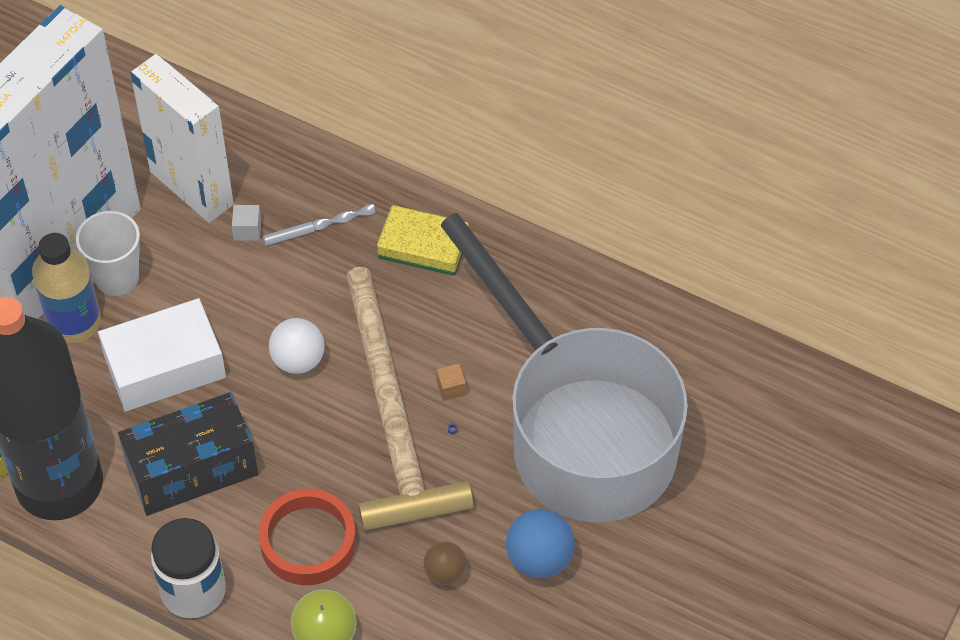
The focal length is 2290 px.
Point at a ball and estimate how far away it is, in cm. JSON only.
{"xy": [540, 543], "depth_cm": 217.7}
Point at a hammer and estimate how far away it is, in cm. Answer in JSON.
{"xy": [395, 425], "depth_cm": 229.0}
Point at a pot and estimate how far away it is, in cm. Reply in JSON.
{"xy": [586, 408], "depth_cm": 232.6}
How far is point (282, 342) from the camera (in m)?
2.312
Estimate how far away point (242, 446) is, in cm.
223.0
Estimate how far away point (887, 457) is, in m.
2.300
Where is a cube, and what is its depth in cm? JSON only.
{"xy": [246, 222], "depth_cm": 242.2}
